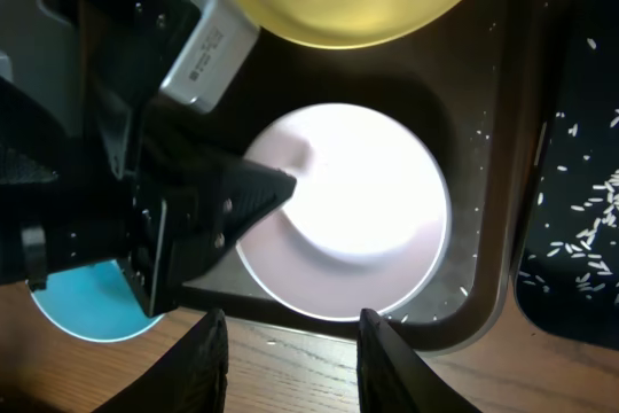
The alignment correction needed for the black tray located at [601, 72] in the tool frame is 16.6 cm right and 5.4 cm up.
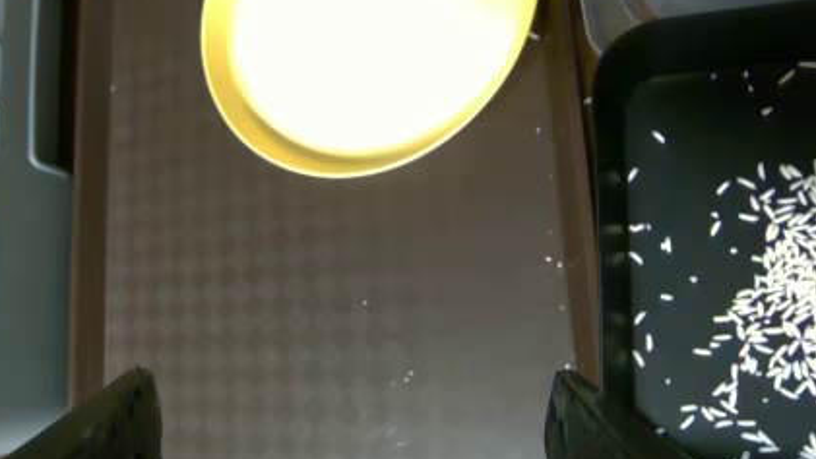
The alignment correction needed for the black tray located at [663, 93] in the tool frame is 13.3 cm right and 0.0 cm up.
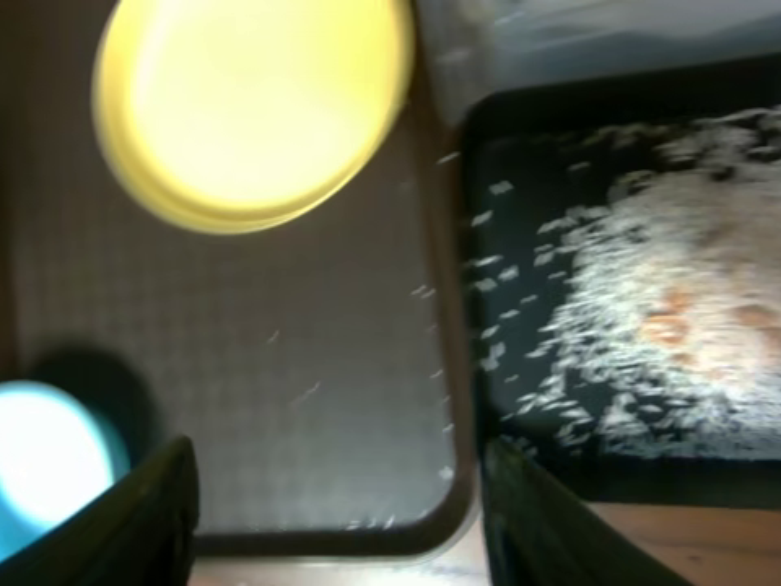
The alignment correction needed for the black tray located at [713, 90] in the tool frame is 17.8 cm right and 5.5 cm up.
